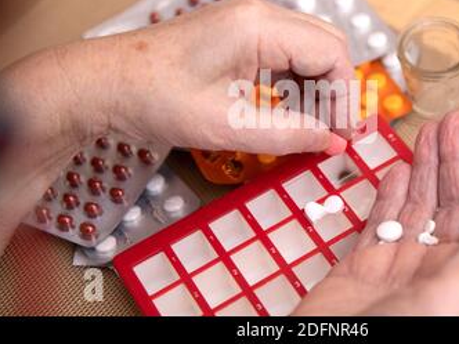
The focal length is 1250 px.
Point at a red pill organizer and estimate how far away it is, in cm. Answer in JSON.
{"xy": [263, 235], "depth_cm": 69.1}
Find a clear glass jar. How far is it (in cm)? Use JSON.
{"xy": [434, 64], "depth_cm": 77.8}
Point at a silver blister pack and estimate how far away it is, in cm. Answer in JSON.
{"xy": [184, 2], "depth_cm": 79.8}
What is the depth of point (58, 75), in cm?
68.3
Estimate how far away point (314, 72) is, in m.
0.694
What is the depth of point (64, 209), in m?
0.718
